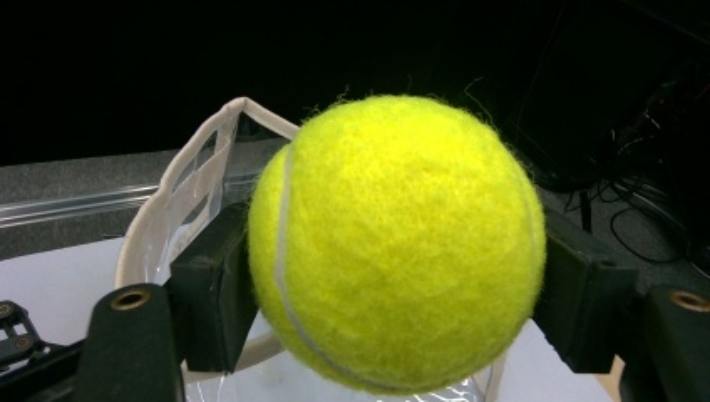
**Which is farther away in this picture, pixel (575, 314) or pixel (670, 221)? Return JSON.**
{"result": "pixel (670, 221)"}

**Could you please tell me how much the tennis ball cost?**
Sorry, I can't tell its price.

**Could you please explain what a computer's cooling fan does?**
It moves air through the computer to carry heat away from its parts.

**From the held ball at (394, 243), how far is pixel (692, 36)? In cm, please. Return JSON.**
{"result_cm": 123.0}

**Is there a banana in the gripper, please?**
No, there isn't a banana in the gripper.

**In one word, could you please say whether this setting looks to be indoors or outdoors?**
Indoors

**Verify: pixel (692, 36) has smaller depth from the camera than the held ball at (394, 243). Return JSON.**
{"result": false}

